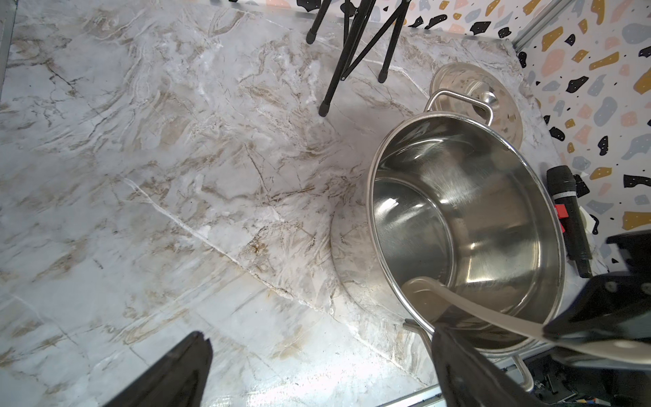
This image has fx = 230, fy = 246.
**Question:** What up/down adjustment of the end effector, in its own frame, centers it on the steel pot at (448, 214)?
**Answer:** 11.0 centimeters down

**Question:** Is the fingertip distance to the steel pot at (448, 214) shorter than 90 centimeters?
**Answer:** yes

